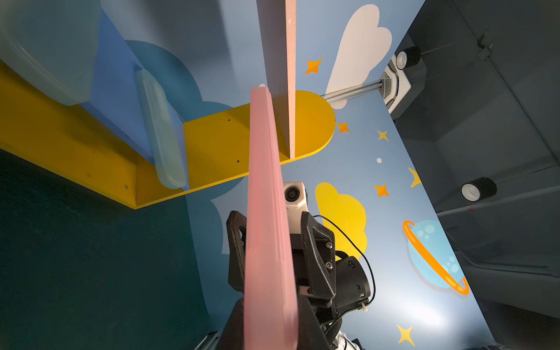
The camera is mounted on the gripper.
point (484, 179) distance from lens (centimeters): 170.0
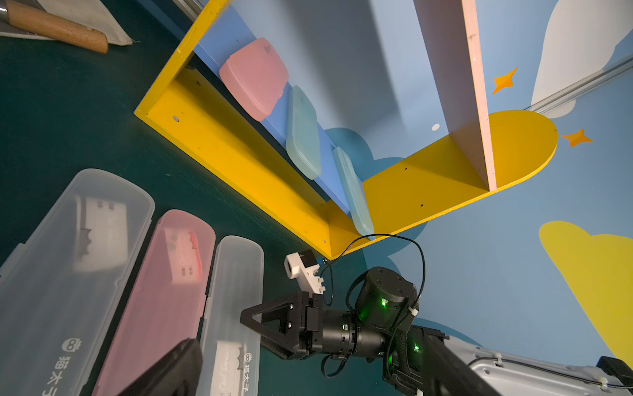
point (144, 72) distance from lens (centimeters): 36.2
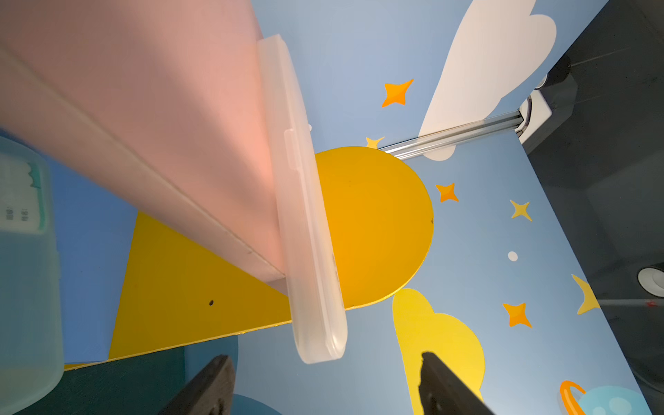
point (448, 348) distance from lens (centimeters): 53.5
